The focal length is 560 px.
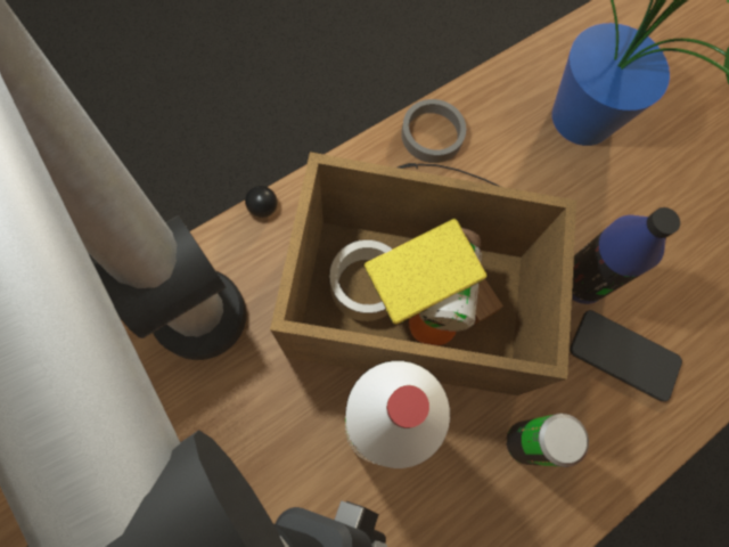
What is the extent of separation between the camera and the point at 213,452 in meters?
0.264

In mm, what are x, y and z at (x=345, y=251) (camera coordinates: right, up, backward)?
(-23, 28, -711)

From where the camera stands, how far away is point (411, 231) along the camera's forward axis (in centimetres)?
75.0

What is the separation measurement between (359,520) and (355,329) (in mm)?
342

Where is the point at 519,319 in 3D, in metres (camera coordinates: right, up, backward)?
(0.203, -0.060, -0.721)

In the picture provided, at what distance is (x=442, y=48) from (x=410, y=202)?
49.10 inches

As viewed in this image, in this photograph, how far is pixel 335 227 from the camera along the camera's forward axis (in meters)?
0.772

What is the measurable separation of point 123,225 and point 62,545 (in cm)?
29.2

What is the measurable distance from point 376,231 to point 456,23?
1.267 metres

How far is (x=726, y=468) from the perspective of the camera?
1377 millimetres

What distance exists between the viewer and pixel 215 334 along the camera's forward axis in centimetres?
69.0

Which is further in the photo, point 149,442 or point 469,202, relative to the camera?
point 469,202

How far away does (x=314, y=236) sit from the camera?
703mm

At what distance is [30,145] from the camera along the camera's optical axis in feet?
0.853

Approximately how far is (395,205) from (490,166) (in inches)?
8.28

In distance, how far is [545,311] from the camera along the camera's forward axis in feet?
2.045

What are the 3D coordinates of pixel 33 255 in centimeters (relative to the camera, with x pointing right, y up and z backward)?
(-13.2, 0.7, -23.3)

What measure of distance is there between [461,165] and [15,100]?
22.85 inches

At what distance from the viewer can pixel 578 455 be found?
565 millimetres
